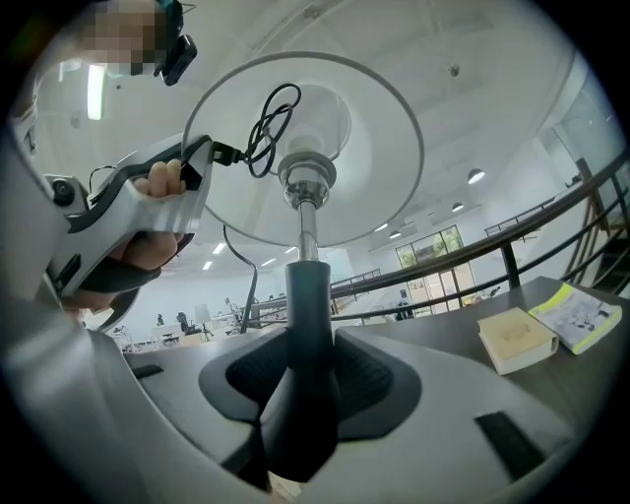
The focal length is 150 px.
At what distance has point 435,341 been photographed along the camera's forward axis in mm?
421
